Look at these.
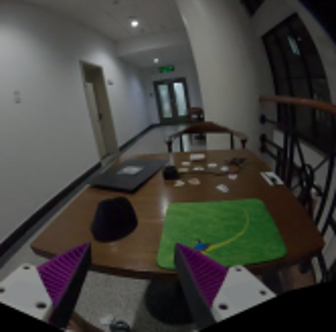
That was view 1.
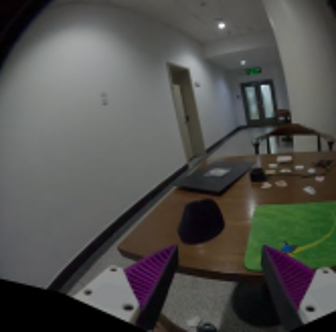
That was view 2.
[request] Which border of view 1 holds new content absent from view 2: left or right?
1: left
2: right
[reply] 2
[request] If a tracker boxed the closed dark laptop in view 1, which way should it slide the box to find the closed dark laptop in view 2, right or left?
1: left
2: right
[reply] 2
